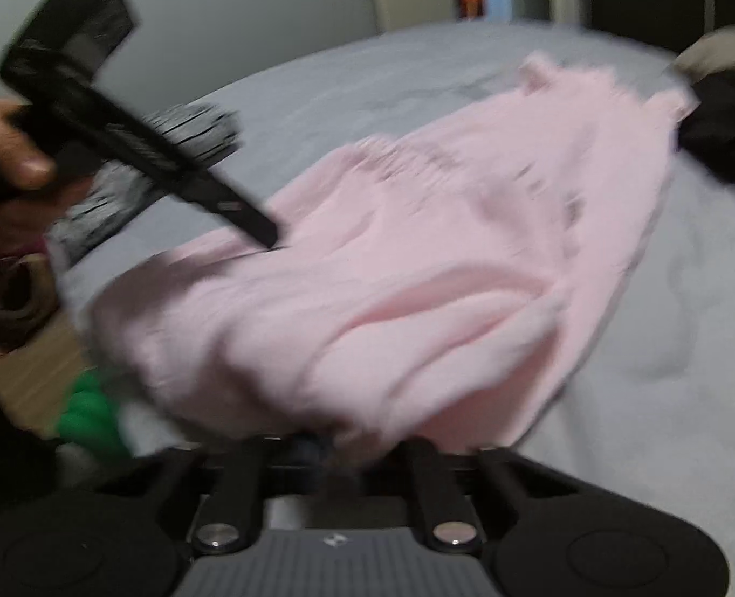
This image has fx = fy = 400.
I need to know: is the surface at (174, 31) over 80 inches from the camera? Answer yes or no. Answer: No
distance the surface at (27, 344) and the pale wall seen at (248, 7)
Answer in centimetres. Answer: Approx. 161.0 centimetres
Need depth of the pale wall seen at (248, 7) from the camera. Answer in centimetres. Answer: Approx. 137.2 centimetres
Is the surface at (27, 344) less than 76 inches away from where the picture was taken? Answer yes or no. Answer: Yes
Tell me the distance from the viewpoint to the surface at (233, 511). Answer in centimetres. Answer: Approx. 5.9 centimetres
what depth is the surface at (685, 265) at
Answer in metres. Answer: Approx. 0.275 metres
